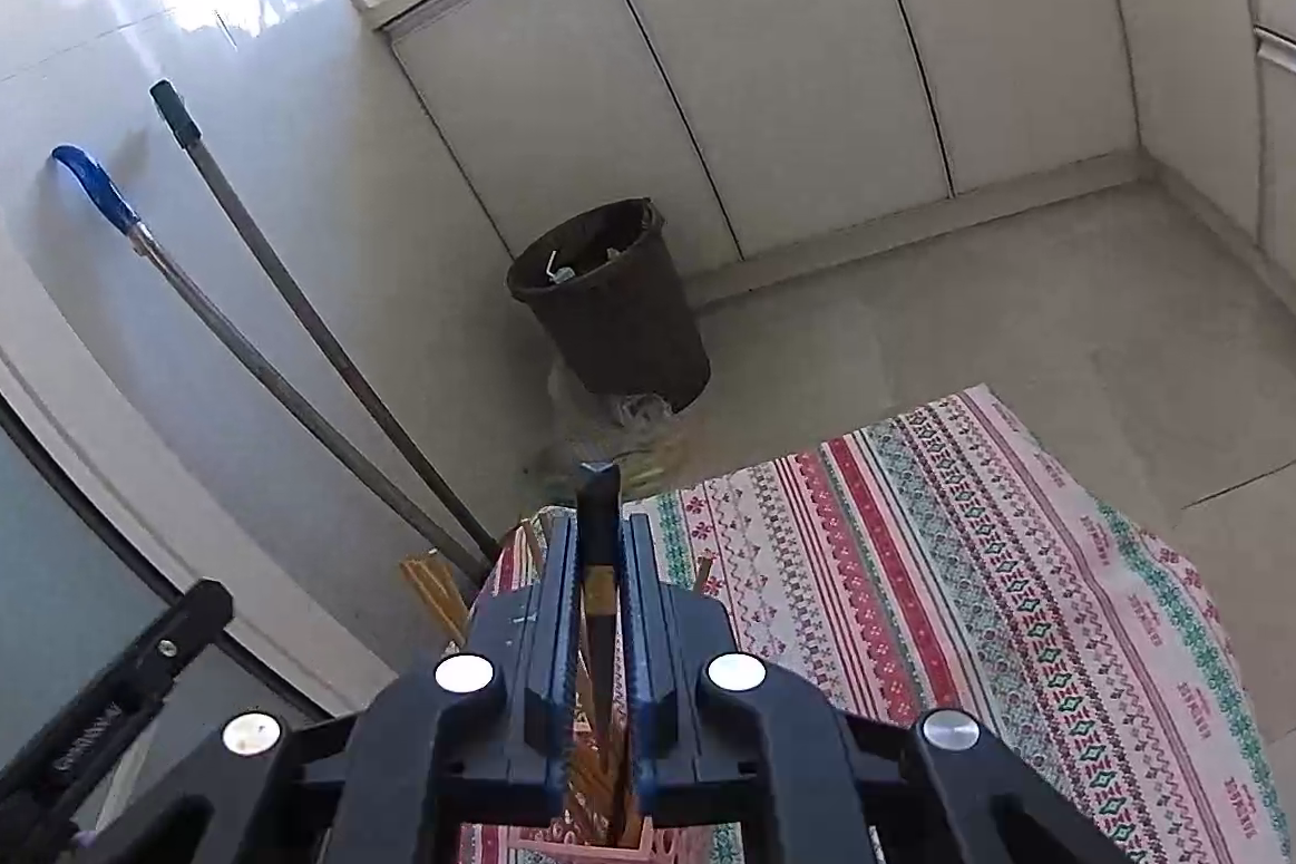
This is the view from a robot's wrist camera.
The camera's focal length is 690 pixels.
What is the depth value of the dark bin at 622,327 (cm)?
The camera is 99.3 cm from the dark bin at 622,327.
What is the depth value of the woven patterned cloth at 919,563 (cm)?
The camera is 41.0 cm from the woven patterned cloth at 919,563.
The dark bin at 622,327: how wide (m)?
Close to 0.210 m.
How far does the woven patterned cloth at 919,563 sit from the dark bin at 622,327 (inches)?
Close to 25.2 in.
